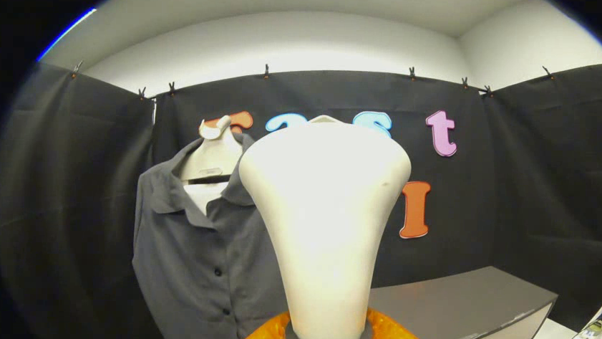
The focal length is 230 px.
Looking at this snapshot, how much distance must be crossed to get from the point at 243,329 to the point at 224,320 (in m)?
0.043

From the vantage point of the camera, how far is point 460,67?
4.043 ft

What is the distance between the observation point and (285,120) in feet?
3.617

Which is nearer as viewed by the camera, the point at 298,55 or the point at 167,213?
the point at 167,213

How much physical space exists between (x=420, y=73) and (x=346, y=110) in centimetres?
64.3

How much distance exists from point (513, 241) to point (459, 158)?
64.8 centimetres

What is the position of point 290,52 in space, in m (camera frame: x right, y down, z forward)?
(-0.092, -0.851, 1.271)

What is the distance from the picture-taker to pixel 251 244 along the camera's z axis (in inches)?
14.46

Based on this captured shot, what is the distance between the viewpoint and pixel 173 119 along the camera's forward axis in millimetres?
1137

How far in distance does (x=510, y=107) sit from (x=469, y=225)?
856 millimetres

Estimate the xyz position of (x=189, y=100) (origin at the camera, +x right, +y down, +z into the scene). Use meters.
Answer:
(-0.637, -0.471, 1.145)

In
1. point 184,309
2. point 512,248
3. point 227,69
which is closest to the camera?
point 184,309

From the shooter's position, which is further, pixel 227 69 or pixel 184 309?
pixel 227 69

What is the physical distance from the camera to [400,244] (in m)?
1.019

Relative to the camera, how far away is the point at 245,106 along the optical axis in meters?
1.123

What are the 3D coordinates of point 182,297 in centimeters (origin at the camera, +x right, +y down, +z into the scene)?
(-25.2, 27.3, 34.6)

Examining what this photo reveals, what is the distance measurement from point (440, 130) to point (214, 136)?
1114 mm

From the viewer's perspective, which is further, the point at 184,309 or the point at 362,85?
the point at 362,85

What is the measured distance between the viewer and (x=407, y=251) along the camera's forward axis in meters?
1.011

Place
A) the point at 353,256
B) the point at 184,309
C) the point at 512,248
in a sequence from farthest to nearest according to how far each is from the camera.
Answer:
the point at 512,248
the point at 184,309
the point at 353,256

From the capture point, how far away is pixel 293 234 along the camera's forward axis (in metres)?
0.103

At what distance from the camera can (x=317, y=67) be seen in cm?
122.6

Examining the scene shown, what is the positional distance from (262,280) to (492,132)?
1.469 metres
